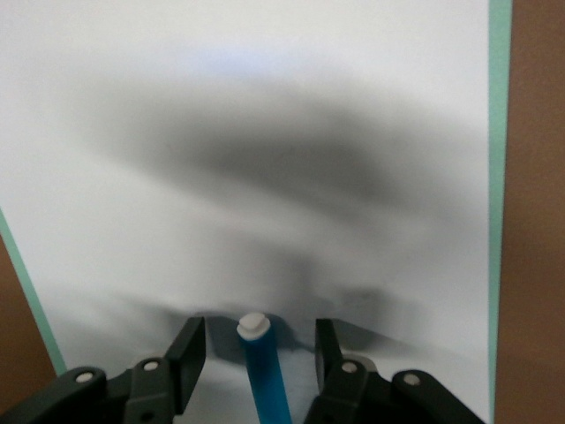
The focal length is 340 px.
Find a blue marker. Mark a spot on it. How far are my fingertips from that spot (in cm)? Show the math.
Where the fingertips would meet: pixel (262, 338), depth: about 16.4 cm
Blue marker: pixel (256, 331), depth: about 14.8 cm
Forward = object depth - fingertip depth = 14.8 - 16.4 = -1.6 cm
Right of the fingertips: about -0.1 cm
Down from the fingertips: about -0.9 cm
Distance = sqrt(forward^2 + right^2 + down^2) = sqrt((-1.6)^2 + (-0.1)^2 + (-0.9)^2) = 1.8 cm
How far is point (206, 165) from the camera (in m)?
0.142
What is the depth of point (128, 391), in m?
0.105
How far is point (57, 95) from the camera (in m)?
0.139
